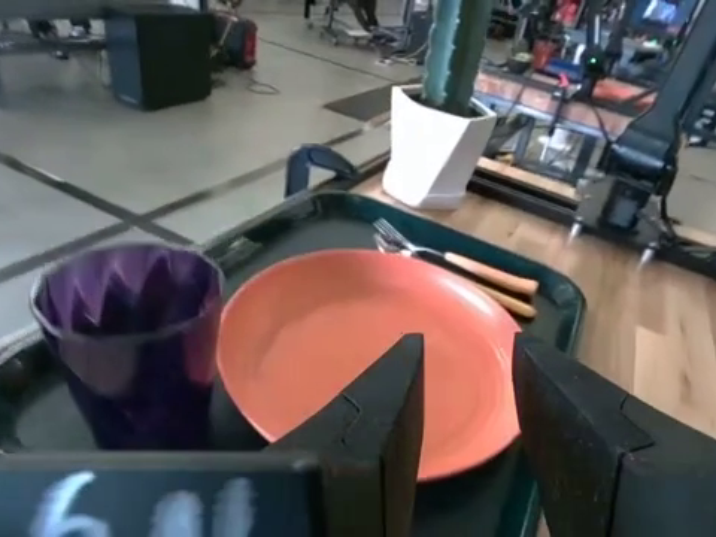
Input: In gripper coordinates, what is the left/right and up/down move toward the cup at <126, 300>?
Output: Left: 7.7 inches, then down: 2.4 inches.
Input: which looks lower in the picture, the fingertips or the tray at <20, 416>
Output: The tray at <20, 416>.
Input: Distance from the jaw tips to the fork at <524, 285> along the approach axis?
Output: Roughly 16.0 inches.
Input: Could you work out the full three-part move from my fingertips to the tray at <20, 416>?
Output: Left: 10.5 inches, then down: 5.2 inches, then forward: 6.0 inches.
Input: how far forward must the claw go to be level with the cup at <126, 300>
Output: Roughly 6.7 inches.
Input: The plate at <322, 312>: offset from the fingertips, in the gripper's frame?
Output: Left: 4.2 inches, then down: 5.0 inches, then forward: 11.8 inches.
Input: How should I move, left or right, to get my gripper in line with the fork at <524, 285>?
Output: Right.
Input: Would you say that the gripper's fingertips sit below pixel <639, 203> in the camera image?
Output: Yes.
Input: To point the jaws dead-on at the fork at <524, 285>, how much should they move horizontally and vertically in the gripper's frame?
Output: Right: 3.7 inches, then down: 5.6 inches.
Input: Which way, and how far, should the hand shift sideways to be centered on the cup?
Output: Left: 7.7 inches.
